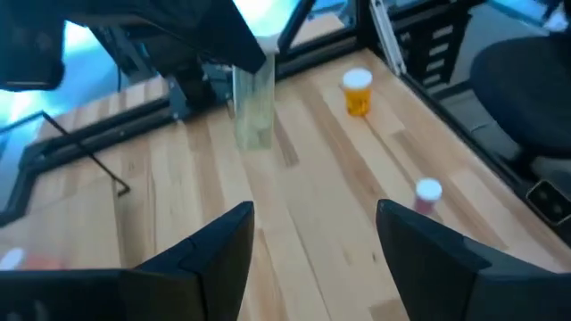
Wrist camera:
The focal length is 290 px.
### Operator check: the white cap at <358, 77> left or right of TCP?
right

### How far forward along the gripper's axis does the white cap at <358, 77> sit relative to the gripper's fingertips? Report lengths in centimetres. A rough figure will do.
38 centimetres

